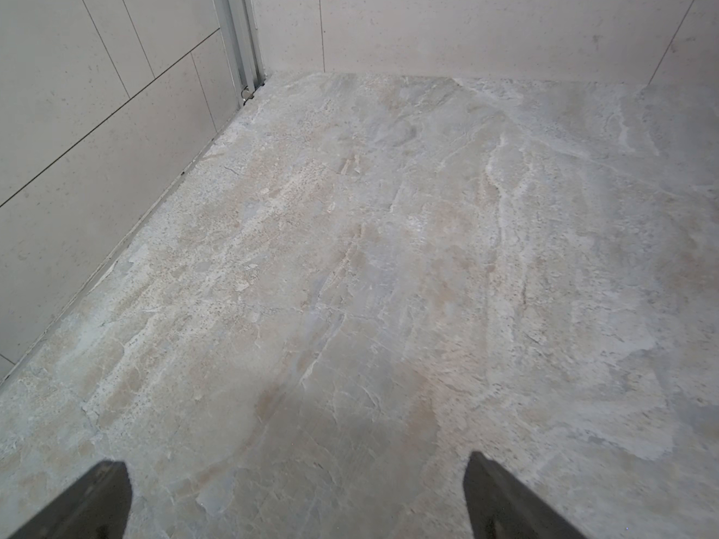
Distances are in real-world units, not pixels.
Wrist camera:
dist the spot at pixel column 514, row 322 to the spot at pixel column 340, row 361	9.1 cm
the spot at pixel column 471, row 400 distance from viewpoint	17.7 cm
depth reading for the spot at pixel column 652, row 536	15.0 cm
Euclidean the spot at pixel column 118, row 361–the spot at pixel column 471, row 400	18.6 cm
